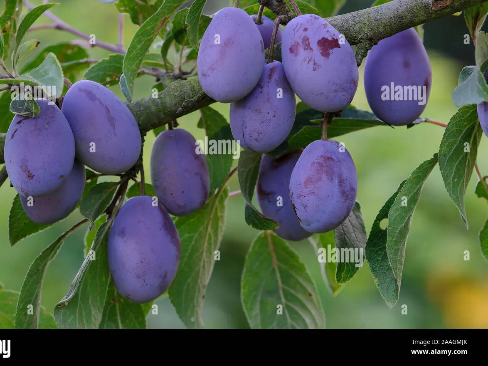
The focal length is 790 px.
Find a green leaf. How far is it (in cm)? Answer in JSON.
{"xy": [198, 258], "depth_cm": 40.8}
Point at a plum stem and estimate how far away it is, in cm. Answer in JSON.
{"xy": [274, 38], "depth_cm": 31.6}
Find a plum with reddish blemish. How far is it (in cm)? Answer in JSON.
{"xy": [142, 250], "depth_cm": 34.2}
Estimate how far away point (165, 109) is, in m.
0.345
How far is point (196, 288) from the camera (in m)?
0.403
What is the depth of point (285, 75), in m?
0.311
